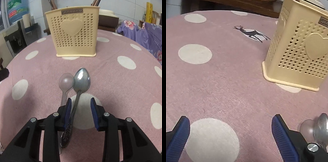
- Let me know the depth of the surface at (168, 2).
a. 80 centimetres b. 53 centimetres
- a.
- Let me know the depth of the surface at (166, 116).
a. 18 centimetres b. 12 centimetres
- a.
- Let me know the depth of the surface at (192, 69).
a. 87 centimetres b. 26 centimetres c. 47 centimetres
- b.
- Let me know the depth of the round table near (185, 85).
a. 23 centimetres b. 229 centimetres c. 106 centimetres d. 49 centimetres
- a.
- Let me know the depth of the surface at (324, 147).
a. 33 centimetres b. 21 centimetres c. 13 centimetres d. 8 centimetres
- b.
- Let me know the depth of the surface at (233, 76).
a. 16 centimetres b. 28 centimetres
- b.
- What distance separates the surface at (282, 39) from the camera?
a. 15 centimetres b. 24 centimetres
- b.
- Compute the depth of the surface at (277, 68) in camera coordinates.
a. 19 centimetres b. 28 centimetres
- b.
